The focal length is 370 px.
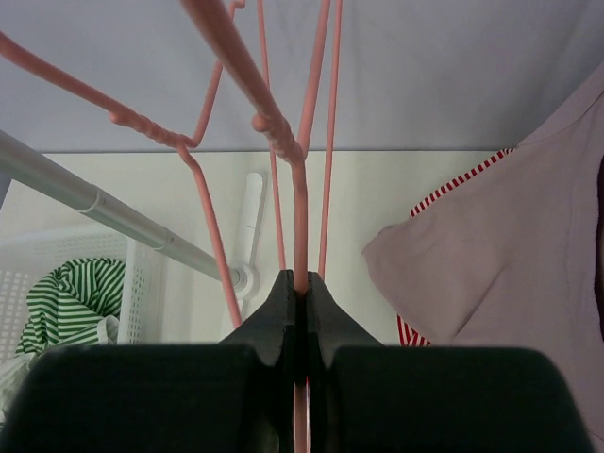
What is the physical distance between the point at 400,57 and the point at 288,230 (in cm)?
30.0

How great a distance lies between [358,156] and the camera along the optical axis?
2.024 ft

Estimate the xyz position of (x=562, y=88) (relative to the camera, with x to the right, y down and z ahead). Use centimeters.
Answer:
(30.4, -16.8, 43.1)

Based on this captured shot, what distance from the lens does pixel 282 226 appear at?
0.601 meters

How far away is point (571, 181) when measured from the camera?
27.8cm

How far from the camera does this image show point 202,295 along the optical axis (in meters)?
0.591

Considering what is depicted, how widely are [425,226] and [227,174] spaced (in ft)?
1.143

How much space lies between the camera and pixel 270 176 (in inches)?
25.06

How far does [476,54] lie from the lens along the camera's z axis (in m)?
0.396

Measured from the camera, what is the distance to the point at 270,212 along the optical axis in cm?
61.4

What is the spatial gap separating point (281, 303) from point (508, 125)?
0.528 meters

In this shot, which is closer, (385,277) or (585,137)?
(585,137)

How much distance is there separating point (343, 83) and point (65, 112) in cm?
46.2

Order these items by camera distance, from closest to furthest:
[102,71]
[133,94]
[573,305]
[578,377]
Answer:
[578,377]
[573,305]
[102,71]
[133,94]

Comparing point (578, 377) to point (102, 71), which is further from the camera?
point (102, 71)

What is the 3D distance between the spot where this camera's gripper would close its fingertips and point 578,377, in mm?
213

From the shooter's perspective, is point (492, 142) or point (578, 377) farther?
point (492, 142)

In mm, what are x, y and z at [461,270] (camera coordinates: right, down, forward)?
(203, 52, 481)

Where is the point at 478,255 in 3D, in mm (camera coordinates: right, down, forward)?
(222, 32, 471)

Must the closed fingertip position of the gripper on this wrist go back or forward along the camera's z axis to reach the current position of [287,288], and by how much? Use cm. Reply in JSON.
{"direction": "back", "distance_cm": 2.8}

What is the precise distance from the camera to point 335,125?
560 millimetres

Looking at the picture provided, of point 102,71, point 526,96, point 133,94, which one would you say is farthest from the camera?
point 133,94

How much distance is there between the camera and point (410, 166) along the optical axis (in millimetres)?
593

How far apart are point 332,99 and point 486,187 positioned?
0.226 meters

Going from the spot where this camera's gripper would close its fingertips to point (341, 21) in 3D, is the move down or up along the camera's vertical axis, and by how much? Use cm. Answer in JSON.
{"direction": "up", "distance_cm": 23.1}

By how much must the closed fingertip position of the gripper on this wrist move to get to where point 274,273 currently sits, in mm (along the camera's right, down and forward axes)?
(-48, 47, 431)

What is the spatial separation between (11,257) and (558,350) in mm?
733
